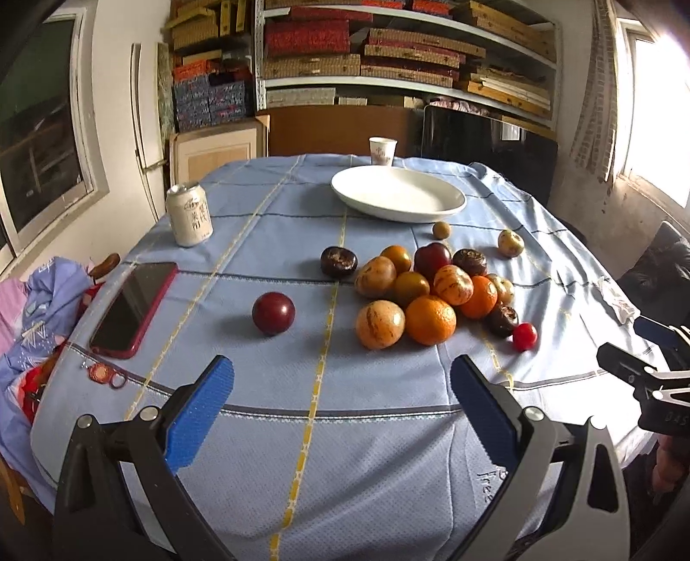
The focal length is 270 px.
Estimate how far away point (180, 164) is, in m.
1.278
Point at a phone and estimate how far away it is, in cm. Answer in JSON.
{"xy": [136, 309], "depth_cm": 24.7}
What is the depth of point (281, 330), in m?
0.234
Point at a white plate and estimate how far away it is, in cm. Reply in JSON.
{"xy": [399, 194], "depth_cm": 51.0}
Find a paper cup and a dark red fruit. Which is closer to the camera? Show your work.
Paper cup: pixel (383, 151), depth ≈ 61.7 cm
Dark red fruit: pixel (273, 313), depth ≈ 22.8 cm
Compare the depths: 22.8 < 61.7
Closer to the camera: dark red fruit
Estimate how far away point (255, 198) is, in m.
0.496
